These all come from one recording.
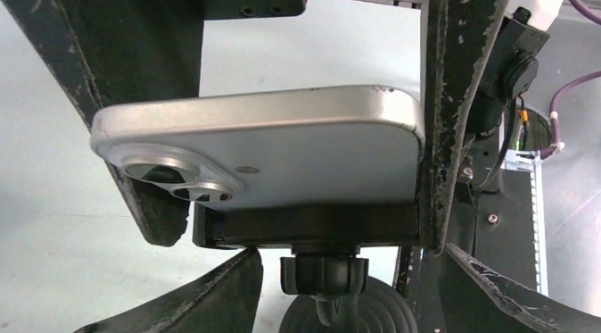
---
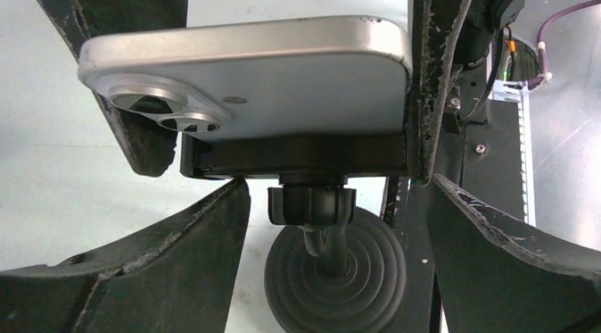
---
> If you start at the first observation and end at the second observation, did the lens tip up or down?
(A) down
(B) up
A
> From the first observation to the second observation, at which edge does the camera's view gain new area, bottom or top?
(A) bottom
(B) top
A
